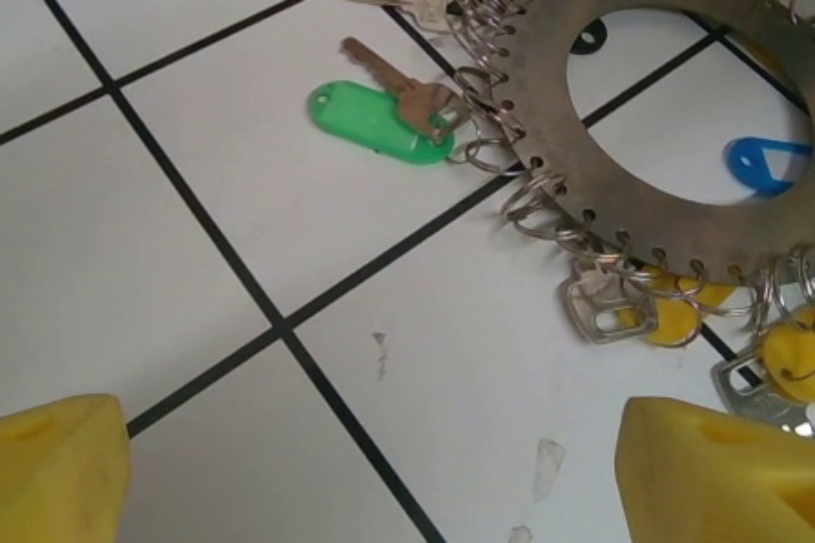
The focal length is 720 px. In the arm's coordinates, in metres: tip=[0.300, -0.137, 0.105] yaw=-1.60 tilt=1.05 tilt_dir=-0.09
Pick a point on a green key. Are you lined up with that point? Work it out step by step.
Green key: pixel (349, 110)
Going straight down, the gripper lands at: (332, 530)
Gap right in the picture ≈ 0.001 m
Gap up in the picture ≈ 0.124 m
Picture right, in the arm's axes = (cos(yaw), sin(yaw)) = (cos(-1.60), sin(-1.60)) = (-0.029, -1.000)
Picture up, in the arm's axes = (-sin(yaw), cos(yaw)) = (1.000, -0.029)
Move = gap right × picture right + gap up × picture up = 0.001 × (-0.029, -1.000) + 0.124 × (1.000, -0.029) = (0.124, -0.005) m
Target = tip + move = (0.300, -0.137) + (0.124, -0.005) = (0.424, -0.142) m
Distance to move = √(0.124² + (-0.005)²) = 0.124 m
Lined up (within 0.02 m)? 0.124 ≥ 0.02, so no
